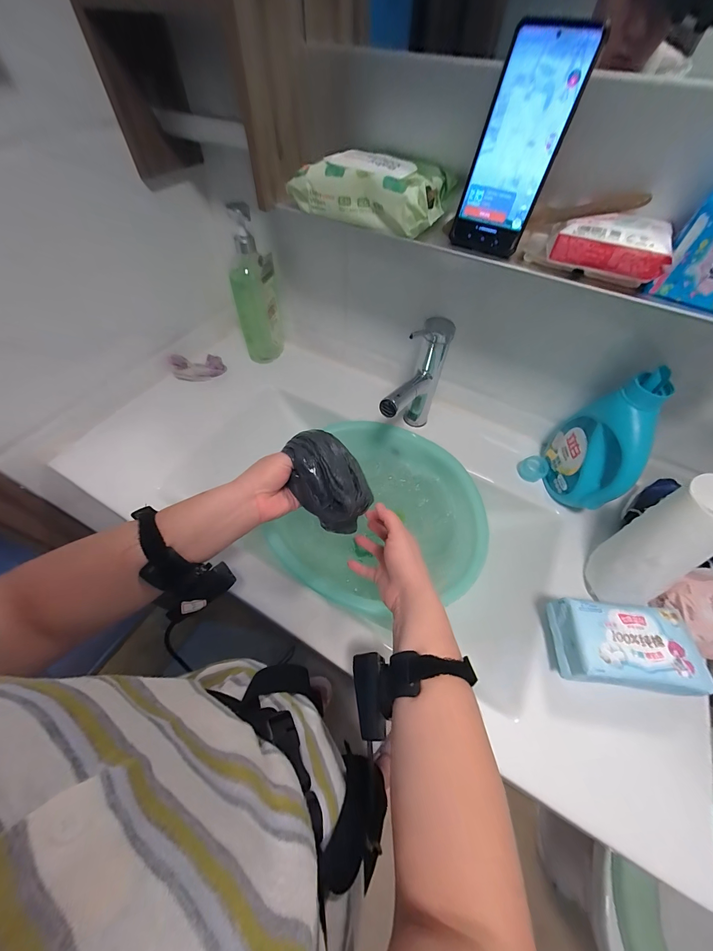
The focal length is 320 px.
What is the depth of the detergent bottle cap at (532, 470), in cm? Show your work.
Edge pixels: (516, 469), (548, 469)
True span across the line of sight: about 5.7 cm
Apparent span = 548 - 516 = 32 px
Depth = focal length * true span / apparent span = 320 * 5.7 / 32 = 57.0 cm
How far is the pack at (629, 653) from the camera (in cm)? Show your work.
Edge pixels: (549, 638), (705, 660)
True span across the line of sight: about 18.7 cm
Apparent span = sqrt((705 - 549)^2 + (660 - 638)^2) = 158 px
Depth = focal length * true span / apparent span = 320 * 18.7 / 158 = 37.9 cm
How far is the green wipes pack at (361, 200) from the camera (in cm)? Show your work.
Edge pixels: (296, 173), (443, 212)
True span across the line of sight: about 19.1 cm
Apparent span = sqrt((443 - 296)^2 + (212 - 173)^2) = 152 px
Depth = focal length * true span / apparent span = 320 * 19.1 / 152 = 40.2 cm
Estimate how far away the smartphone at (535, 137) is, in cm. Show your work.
Edge pixels: (568, 18), (470, 250)
True span across the line of sight: about 26.0 cm
Apparent span = sqrt((568 - 470)^2 + (250 - 18)^2) = 252 px
Depth = focal length * true span / apparent span = 320 * 26.0 / 252 = 33.0 cm
